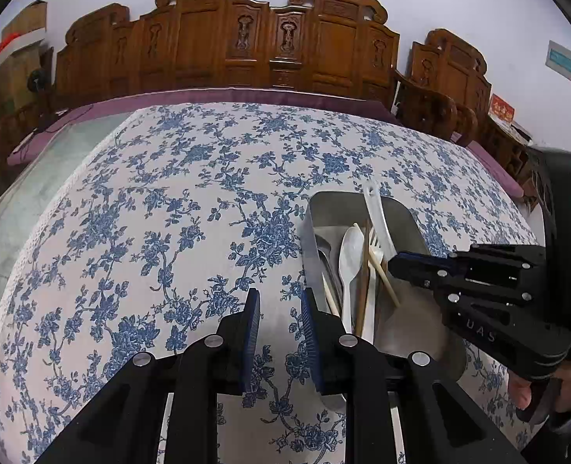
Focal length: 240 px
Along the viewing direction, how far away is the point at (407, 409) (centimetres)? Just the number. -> 5
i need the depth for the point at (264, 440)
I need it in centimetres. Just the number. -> 13
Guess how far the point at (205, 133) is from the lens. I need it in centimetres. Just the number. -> 42
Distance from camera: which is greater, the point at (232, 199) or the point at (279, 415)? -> point at (232, 199)
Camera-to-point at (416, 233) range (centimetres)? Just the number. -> 23
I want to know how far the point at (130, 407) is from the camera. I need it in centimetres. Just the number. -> 4
